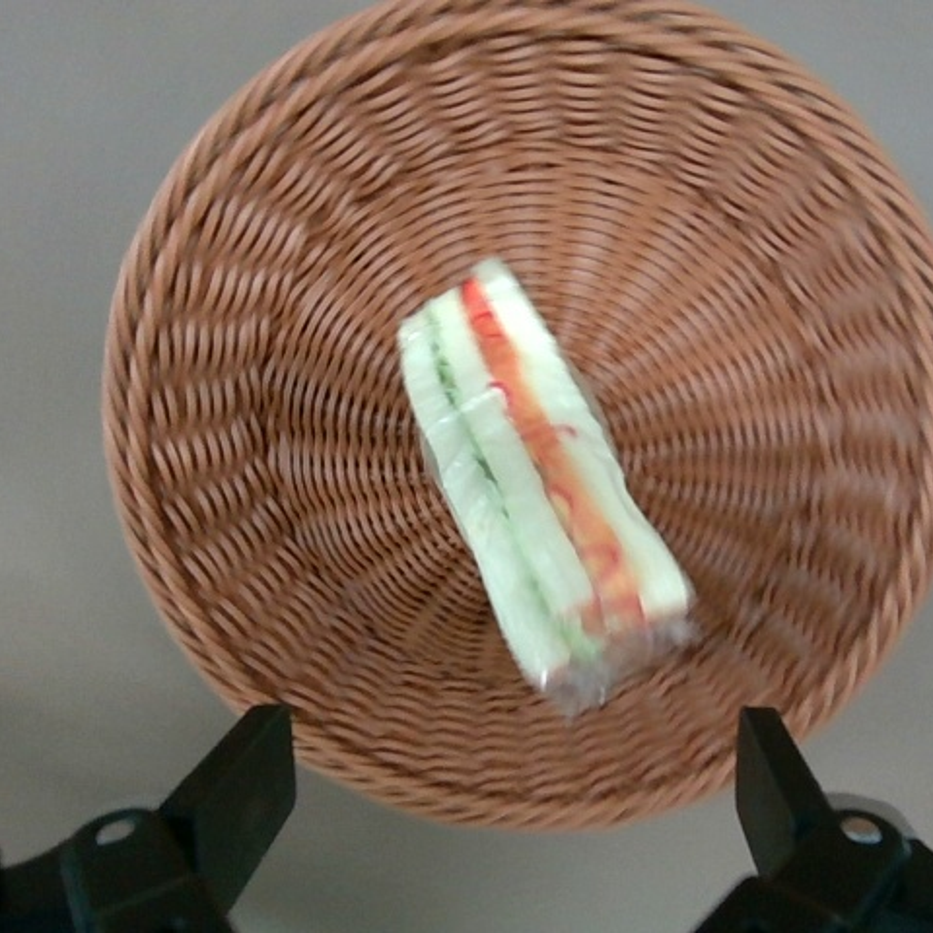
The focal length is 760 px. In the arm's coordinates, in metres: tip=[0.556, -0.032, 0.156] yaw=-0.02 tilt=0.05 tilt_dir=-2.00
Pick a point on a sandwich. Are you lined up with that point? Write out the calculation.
Sandwich: pixel (531, 496)
Going straight down, the gripper lands at: (530, 661)
Error right in the picture ≈ -0.001 m
Error up in the picture ≈ 0.036 m
Picture right, in the arm's axes = (cos(yaw), sin(yaw)) = (cos(-0.02), sin(-0.02)) = (1.000, -0.020)
Picture up, in the arm's axes = (-sin(yaw), cos(yaw)) = (0.020, 1.000)
Move = error right × picture right + error up × picture up = -0.001 × (1.000, -0.020) + 0.036 × (0.020, 1.000) = (0.000, 0.036) m
New position = tip + move = (0.556, -0.032) + (0.000, 0.036) = (0.556, 0.004) m
Length of the move = √(0.000² + 0.036²) = 0.036 m
Lined up (within 0.02 m)? 0.036 ≥ 0.02, so no
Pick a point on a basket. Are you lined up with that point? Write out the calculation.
Basket: pixel (788, 350)
Going straight down, the gripper lands at: (530, 661)
Error right in the picture ≈ 0.092 m
Error up in the picture ≈ 0.071 m
Picture right, in the arm's axes = (cos(yaw), sin(yaw)) = (cos(-0.02), sin(-0.02)) = (1.000, -0.020)
Picture up, in the arm's axes = (-sin(yaw), cos(yaw)) = (0.020, 1.000)
Move = error right × picture right + error up × picture up = 0.092 × (1.000, -0.020) + 0.071 × (0.020, 1.000) = (0.093, 0.069) m
New position = tip + move = (0.556, -0.032) + (0.093, 0.069) = (0.649, 0.037) m
Length of the move = √(0.093² + 0.069²) = 0.116 m
Lined up (within 0.02 m)? 0.116 ≥ 0.02, so no
